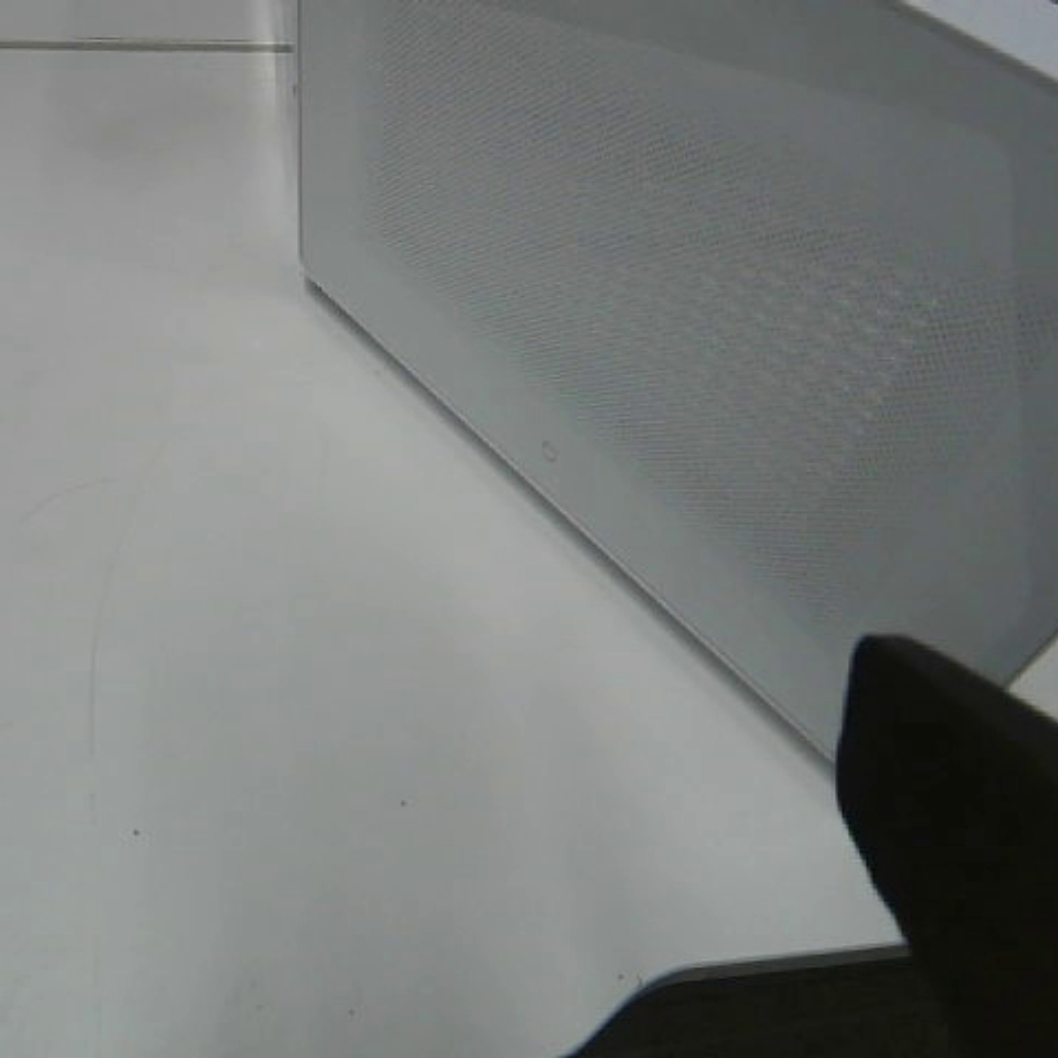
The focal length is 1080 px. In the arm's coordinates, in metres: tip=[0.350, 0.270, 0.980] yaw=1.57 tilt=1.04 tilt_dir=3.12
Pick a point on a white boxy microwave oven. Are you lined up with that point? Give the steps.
White boxy microwave oven: at (759, 274)
Where the gripper would land if lowered straight down: below the picture
Offset right in the picture: about 0.104 m
Offset up in the picture: about 0.190 m
Picture right, in the arm's axes = (cos(yaw), sin(yaw)) = (cos(1.57), sin(1.57)) = (0.001, 1.000)
Picture up, in the arm's axes = (-sin(yaw), cos(yaw)) = (-1.000, 0.001)
Move = offset right * picture right + offset up * picture up = 0.104 * (0.001, 1.000) + 0.190 * (-1.000, 0.001) = (-0.190, 0.104) m
Target = tip + move = (0.350, 0.270) + (-0.190, 0.104) = (0.160, 0.374) m
Length of the move = sqrt((-0.190)^2 + 0.104^2) = 0.217 m
Lined up (within 0.02 m)? 0.217 >= 0.02, so no
